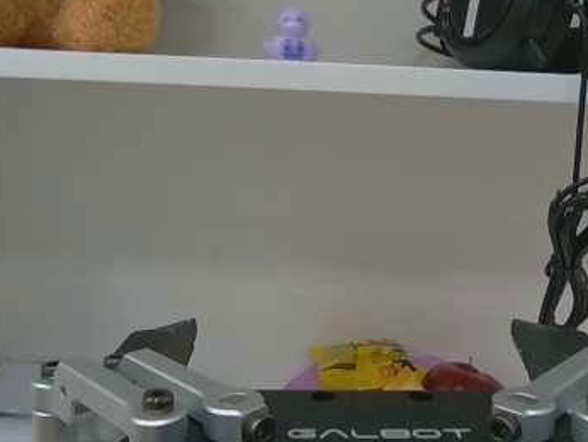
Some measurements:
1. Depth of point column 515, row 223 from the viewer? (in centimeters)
66.8 centimeters
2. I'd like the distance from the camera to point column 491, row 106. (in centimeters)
64.6 centimeters
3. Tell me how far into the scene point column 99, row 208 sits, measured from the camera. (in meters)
0.684 meters
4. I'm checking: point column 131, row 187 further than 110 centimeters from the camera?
No
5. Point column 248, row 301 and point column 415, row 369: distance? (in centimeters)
18.8 centimeters
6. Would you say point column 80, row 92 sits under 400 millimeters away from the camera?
No
